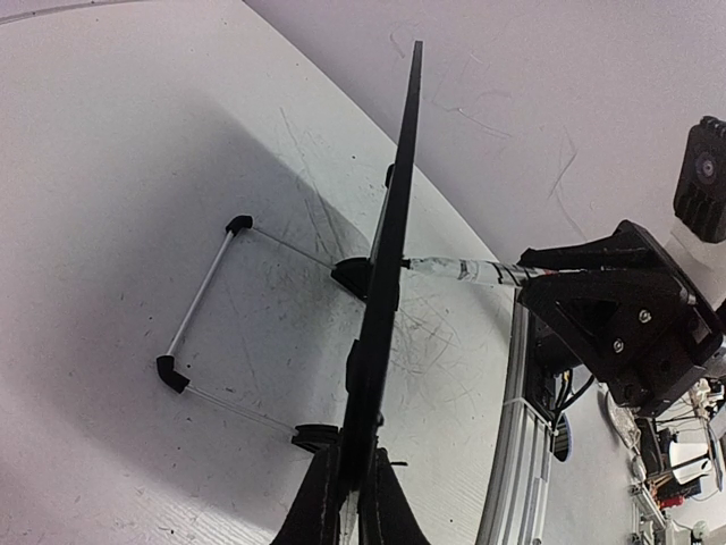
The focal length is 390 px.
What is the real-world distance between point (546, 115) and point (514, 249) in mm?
241

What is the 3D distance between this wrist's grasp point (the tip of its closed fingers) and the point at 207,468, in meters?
0.159

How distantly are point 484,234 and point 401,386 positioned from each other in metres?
0.397

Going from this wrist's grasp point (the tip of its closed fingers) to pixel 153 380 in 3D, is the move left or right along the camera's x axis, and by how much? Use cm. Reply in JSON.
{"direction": "left", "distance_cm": 12.4}

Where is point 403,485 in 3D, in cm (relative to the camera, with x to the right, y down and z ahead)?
(4.2, 18.4, 28.7)

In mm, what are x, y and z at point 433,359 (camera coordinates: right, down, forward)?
(85, 99, 395)

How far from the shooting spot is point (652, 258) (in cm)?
16.4

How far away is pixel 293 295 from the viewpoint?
31.8 cm

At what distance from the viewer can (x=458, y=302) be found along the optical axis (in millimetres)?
484

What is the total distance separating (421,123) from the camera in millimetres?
597

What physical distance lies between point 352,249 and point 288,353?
14.7 cm

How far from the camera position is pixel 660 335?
151mm

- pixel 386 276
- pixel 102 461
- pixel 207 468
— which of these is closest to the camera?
pixel 386 276

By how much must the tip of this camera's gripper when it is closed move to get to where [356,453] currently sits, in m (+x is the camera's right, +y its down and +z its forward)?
(0.000, -0.012, -0.018)

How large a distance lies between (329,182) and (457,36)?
322 millimetres

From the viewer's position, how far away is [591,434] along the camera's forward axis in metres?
0.564

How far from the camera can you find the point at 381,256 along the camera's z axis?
0.303 ft

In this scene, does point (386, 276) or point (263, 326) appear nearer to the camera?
point (386, 276)

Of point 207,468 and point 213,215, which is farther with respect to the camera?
point 213,215

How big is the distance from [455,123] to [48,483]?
64.6cm

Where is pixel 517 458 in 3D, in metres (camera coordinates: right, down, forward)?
(0.191, 0.224, 0.383)

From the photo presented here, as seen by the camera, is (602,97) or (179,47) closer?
(179,47)

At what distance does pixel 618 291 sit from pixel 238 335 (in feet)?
0.785

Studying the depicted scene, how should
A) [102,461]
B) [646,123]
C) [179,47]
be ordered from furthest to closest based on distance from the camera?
[646,123] → [179,47] → [102,461]

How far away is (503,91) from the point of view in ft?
1.710

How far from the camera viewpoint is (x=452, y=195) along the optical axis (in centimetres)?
64.0

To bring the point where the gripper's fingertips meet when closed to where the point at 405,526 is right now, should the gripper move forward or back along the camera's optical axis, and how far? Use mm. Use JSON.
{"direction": "back", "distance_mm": 35}
